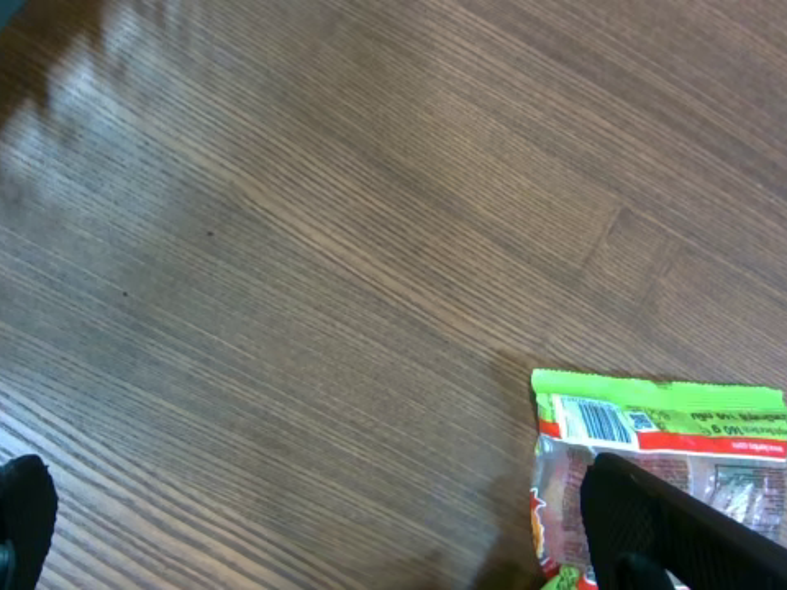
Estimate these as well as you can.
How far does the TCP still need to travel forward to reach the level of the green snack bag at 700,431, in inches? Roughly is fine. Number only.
5
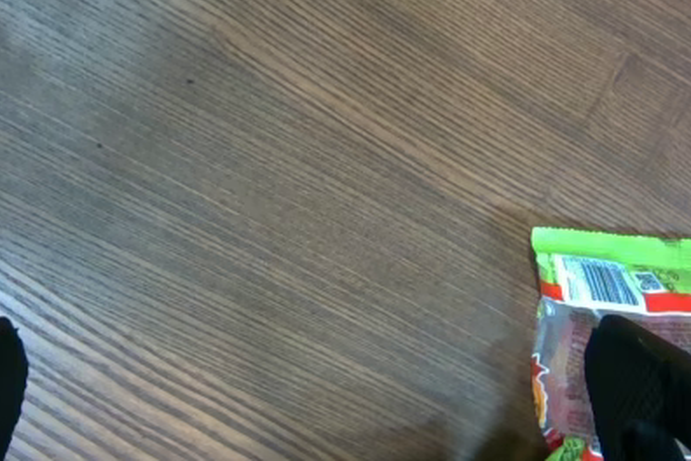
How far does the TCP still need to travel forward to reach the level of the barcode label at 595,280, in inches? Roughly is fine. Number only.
5
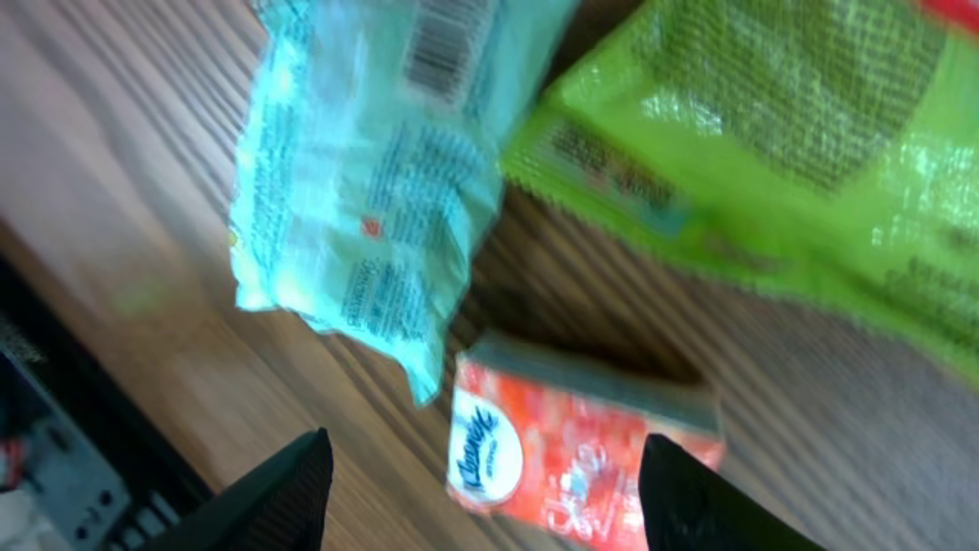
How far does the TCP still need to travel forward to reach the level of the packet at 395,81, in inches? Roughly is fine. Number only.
2
